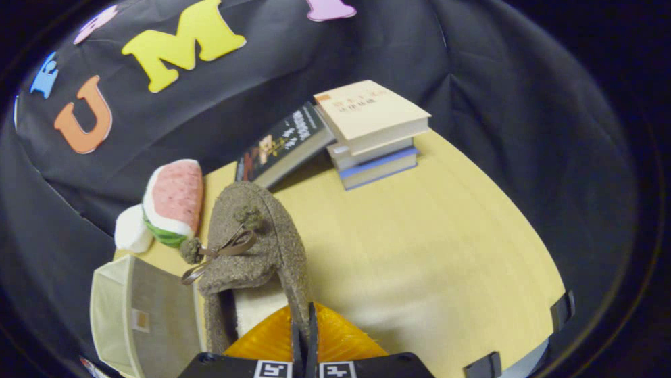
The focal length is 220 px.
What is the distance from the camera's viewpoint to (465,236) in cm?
29.1

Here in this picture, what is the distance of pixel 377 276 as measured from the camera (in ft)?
0.94

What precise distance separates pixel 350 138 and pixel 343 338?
320 mm

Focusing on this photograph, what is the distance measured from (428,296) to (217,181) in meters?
0.60

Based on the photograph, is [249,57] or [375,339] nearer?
[375,339]

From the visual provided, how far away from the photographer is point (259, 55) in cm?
50.3

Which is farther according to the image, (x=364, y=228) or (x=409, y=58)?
(x=409, y=58)

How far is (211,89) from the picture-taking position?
52.2 centimetres

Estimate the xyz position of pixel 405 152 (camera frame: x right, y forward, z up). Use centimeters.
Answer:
(13.6, 40.5, 8.3)

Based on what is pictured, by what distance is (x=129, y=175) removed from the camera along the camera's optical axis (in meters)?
0.56

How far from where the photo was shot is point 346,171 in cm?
40.8

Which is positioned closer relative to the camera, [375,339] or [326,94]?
[375,339]

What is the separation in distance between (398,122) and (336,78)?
424 mm

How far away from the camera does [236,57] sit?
1.576 feet

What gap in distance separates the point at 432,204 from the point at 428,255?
0.352 ft

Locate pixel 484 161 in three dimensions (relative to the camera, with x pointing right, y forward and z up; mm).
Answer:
(638, 763, 148)

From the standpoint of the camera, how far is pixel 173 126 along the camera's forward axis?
21.37 inches
